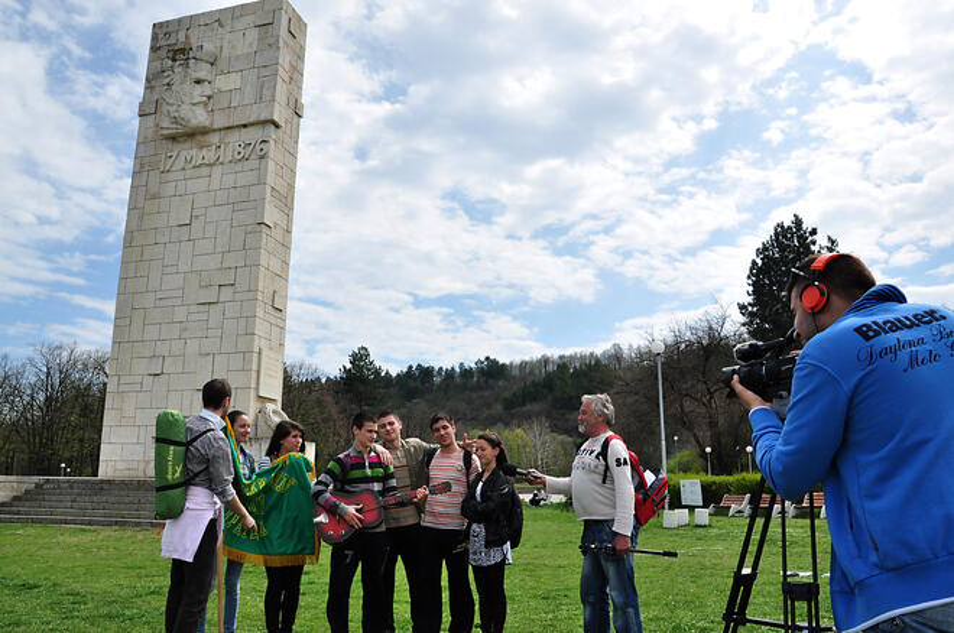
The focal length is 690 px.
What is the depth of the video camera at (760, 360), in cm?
263.1
